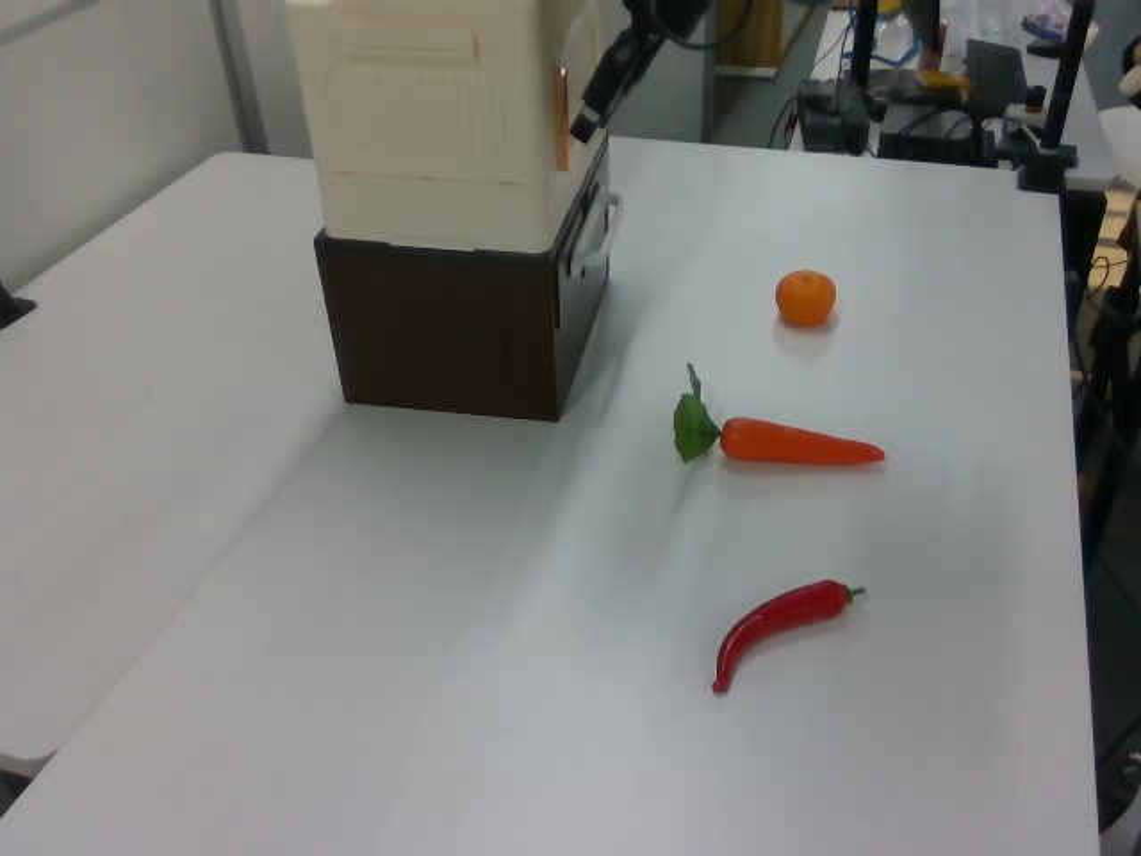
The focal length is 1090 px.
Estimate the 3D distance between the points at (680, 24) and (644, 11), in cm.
3.4
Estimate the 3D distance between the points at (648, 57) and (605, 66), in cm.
5.3
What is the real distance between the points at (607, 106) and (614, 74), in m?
0.033
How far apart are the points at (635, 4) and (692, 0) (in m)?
0.051
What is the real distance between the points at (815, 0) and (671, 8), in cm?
15.6
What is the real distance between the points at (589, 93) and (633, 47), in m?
0.057
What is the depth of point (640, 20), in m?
0.967
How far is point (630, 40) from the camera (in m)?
0.980
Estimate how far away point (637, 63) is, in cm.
99.9
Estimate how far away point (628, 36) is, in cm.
97.6
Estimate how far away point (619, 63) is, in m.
0.963
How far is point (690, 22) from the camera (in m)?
0.972
